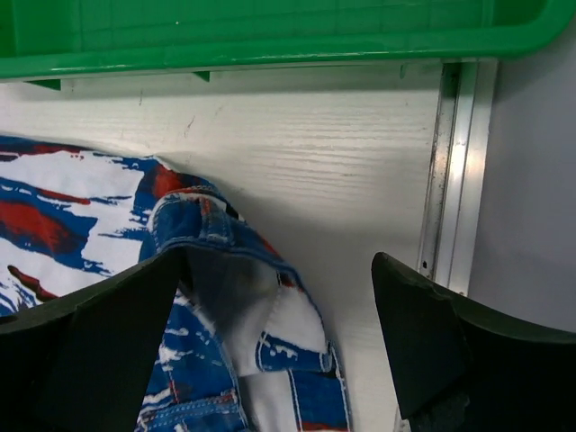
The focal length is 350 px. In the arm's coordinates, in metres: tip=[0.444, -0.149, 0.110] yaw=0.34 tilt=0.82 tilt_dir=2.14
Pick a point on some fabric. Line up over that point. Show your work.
Fabric: pixel (255, 328)
Going straight down, the gripper lands at: (311, 233)
Error right in the image ≈ -0.030 m
Error up in the image ≈ -0.059 m
Image right, in the arm's axes = (cos(yaw), sin(yaw)) = (cos(0.34), sin(0.34)) = (0.943, 0.333)
Image up, in the arm's axes = (-sin(yaw), cos(yaw)) = (-0.333, 0.943)
Move = error right * image right + error up * image up = -0.030 * (0.943, 0.333) + (-0.059) * (-0.333, 0.943) = (-0.009, -0.066) m
Goal = tip + move = (0.444, -0.149) + (-0.009, -0.066) = (0.435, -0.215) m
Distance to move = sqrt((-0.009)^2 + (-0.066)^2) = 0.067 m
Already lined up (within 0.02 m)? 0.067 >= 0.02, so no
